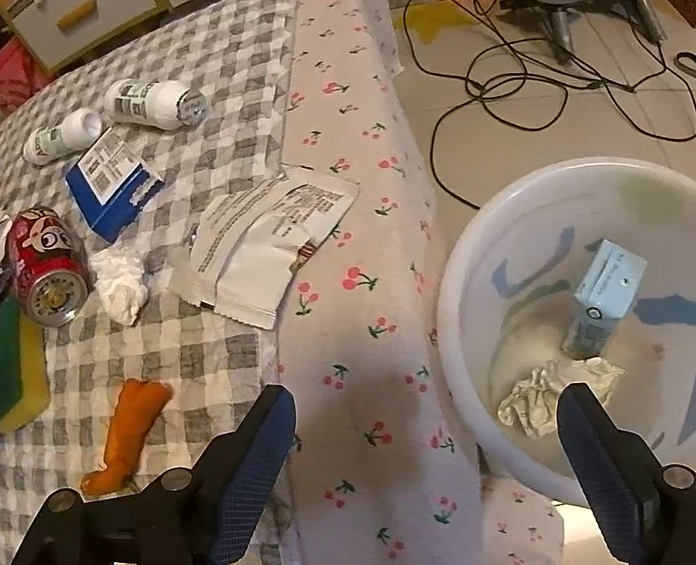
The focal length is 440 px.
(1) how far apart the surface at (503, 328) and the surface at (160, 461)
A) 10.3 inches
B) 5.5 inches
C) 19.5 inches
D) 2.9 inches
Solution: A
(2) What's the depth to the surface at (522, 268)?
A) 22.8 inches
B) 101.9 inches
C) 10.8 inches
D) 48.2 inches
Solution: C
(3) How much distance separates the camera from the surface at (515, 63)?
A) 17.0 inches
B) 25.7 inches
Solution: B
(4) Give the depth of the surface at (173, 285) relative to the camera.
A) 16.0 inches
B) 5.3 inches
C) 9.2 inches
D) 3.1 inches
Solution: C
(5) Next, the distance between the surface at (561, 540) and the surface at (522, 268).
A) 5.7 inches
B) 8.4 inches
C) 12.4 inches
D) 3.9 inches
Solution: B
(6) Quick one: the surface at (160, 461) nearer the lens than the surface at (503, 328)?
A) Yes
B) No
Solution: A
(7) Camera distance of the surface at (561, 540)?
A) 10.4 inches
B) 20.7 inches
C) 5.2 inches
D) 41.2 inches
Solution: A
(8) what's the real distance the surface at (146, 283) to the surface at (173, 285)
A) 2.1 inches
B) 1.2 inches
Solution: B
